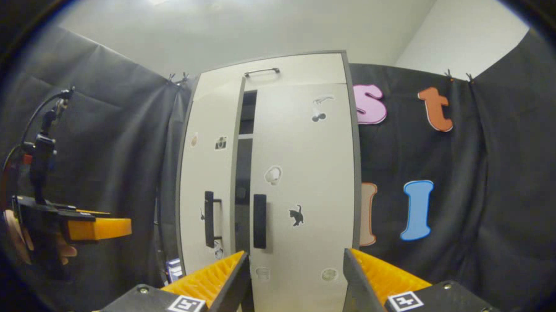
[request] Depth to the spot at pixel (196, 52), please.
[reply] 1972mm.
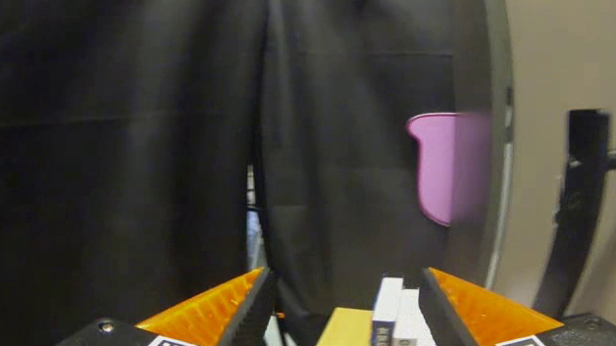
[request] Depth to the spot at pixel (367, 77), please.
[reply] 626mm.
